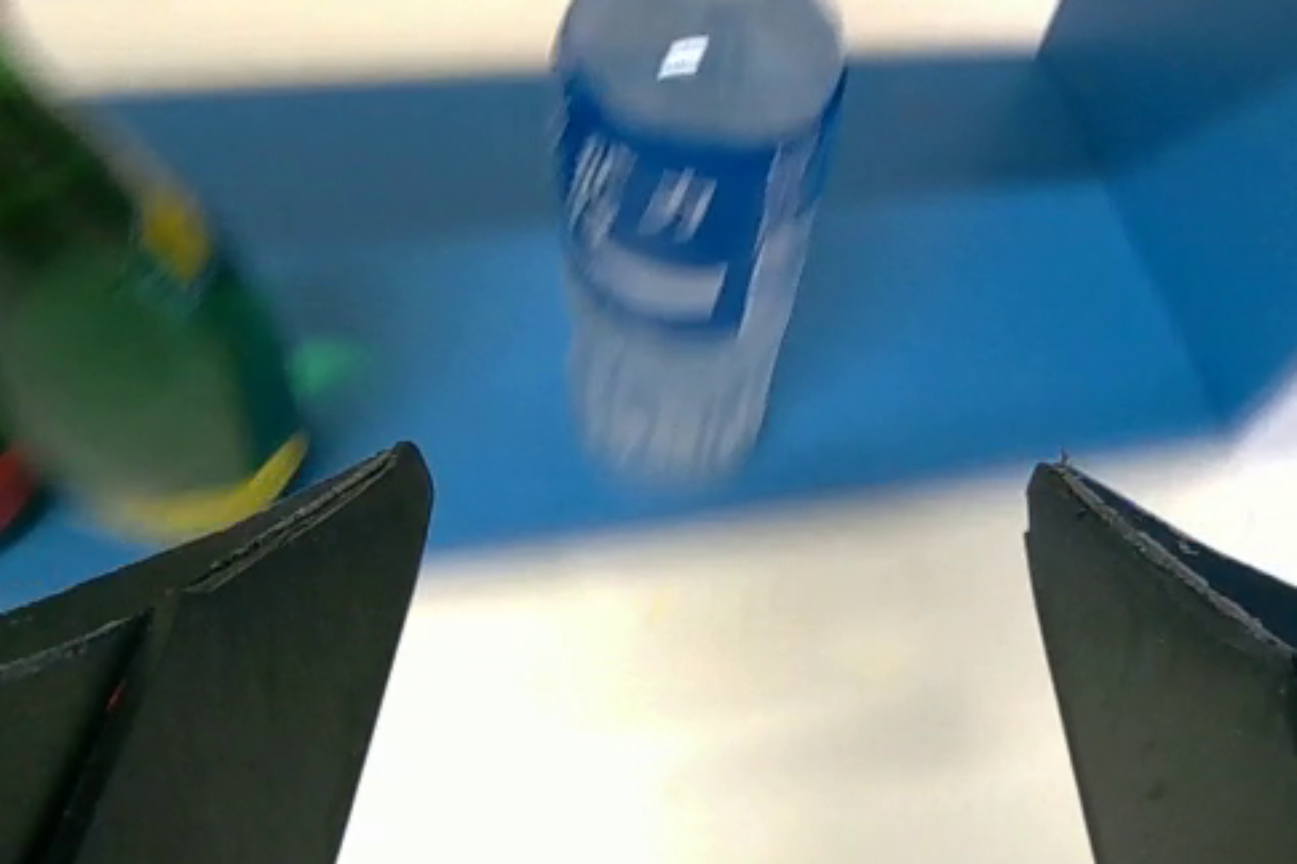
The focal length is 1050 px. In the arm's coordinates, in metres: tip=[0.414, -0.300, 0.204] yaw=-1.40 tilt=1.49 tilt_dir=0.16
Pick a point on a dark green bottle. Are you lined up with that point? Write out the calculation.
Dark green bottle: at (119, 338)
Spot straight below the gripper: (640, 780)
Gap right in the picture ≈ -0.128 m
Gap up in the picture ≈ 0.061 m
Picture right, in the arm's axes = (cos(yaw), sin(yaw)) = (cos(-1.40), sin(-1.40)) = (0.170, -0.985)
Picture up, in the arm's axes = (-sin(yaw), cos(yaw)) = (0.985, 0.170)
Move = gap right × picture right + gap up × picture up = -0.128 × (0.170, -0.985) + 0.061 × (0.985, 0.170) = (0.038, 0.136) m
Target = tip + move = (0.414, -0.300) + (0.038, 0.136) = (0.452, -0.164) m
Length of the move = √(0.038² + 0.136²) = 0.141 m
Lined up (within 0.02 m)? 0.141 ≥ 0.02, so no
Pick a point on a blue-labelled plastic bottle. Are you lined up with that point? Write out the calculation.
Blue-labelled plastic bottle: at (701, 70)
Spot straight below the gripper: (640, 780)
Gap right in the picture ≈ -0.008 m (as if seen from straight overhead; perspective puts the point's pixel right of the landing spot)
Gap up in the picture ≈ 0.089 m
Picture right, in the arm's axes = (cos(yaw), sin(yaw)) = (cos(-1.40), sin(-1.40)) = (0.170, -0.985)
Picture up, in the arm's axes = (-sin(yaw), cos(yaw)) = (0.985, 0.170)
Move = gap right × picture right + gap up × picture up = -0.008 × (0.170, -0.985) + 0.089 × (0.985, 0.170) = (0.086, 0.023) m
Target = tip + move = (0.414, -0.300) + (0.086, 0.023) = (0.500, -0.277) m
Length of the move = √(0.086² + 0.023²) = 0.089 m
Lined up (within 0.02 m)? 0.089 ≥ 0.02, so no
